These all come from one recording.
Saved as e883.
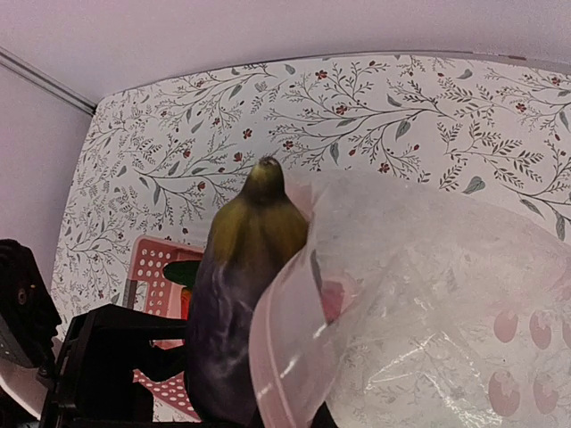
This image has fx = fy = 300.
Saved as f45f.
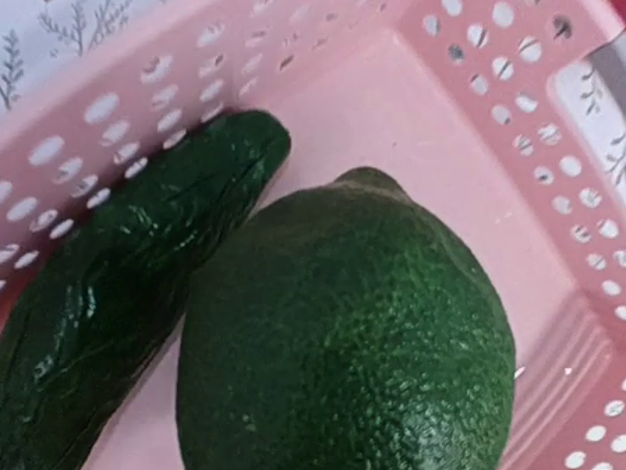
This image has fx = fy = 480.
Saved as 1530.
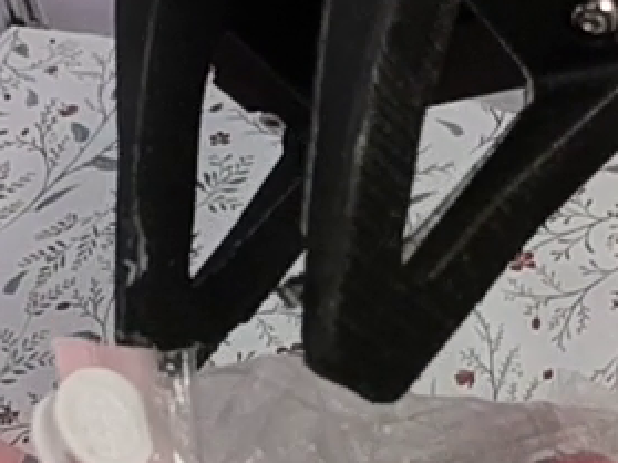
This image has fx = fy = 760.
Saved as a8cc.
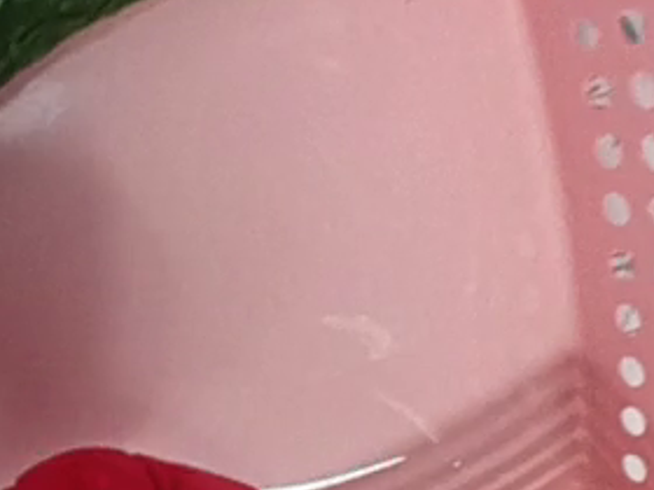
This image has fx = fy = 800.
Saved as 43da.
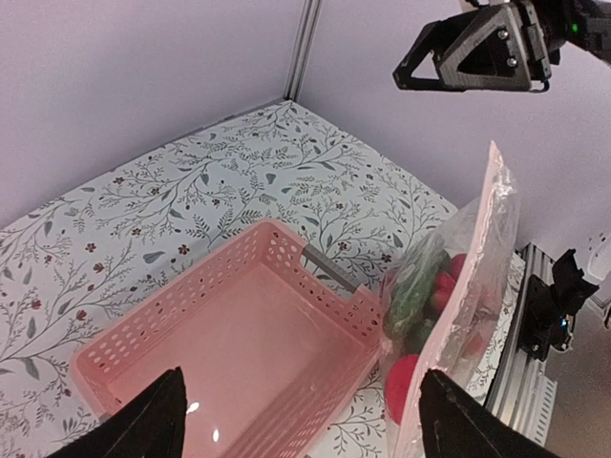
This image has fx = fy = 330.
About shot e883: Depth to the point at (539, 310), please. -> 0.257 meters
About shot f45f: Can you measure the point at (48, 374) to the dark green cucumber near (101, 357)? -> 0.016 meters
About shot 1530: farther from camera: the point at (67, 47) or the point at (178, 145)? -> the point at (67, 47)
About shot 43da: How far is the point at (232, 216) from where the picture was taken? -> 0.505 meters
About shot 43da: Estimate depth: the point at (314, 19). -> 0.694 meters
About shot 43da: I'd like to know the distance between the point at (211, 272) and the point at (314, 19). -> 0.665 meters
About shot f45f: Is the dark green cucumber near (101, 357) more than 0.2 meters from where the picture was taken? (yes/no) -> no
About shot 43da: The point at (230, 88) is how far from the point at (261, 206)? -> 0.322 meters
